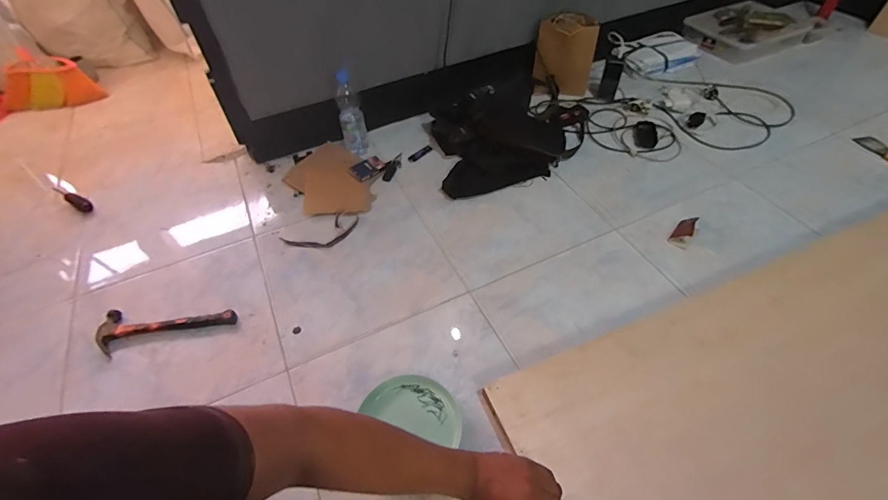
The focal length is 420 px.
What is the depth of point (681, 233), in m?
0.951
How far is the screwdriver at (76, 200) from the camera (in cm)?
116.4
